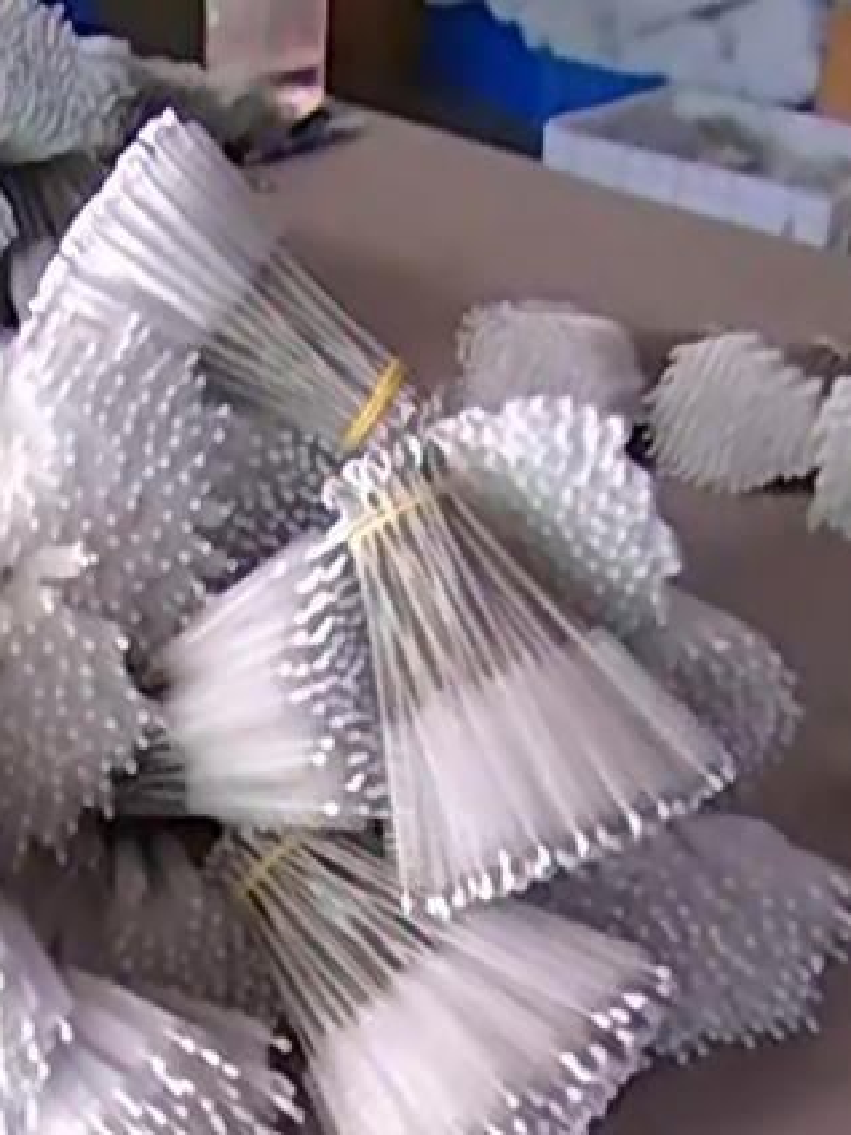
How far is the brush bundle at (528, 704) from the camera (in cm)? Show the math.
Endpoints: (390, 444), (583, 863)
Physical size ≈ 14.4 cm
Size in pixels = sqrt((583 - 390)^2 + (863 - 444)^2) = 461 px
Focal length ≈ 1790 px
Distance from the camera = focal length * physical size / size in pixels = 1790 * 14.4 / 461 = 55.9 cm
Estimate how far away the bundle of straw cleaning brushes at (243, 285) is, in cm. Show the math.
Endpoints: (62, 235), (414, 411)
Physical size ≈ 14.0 cm
Size in pixels = sqrt((414 - 62)^2 + (411 - 235)^2) = 394 px
Distance from the camera = focal length * physical size / size in pixels = 1790 * 14.0 / 394 = 63.6 cm
